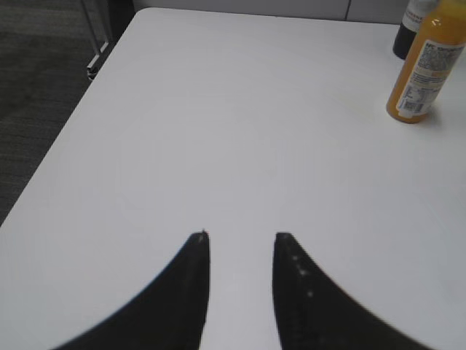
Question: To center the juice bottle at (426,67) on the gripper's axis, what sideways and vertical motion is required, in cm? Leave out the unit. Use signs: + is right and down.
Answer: 21.8, -3.2

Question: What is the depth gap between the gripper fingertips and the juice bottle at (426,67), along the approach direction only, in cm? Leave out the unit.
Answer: 33.3

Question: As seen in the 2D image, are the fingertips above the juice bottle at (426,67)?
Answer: no

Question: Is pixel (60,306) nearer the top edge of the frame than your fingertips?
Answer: no

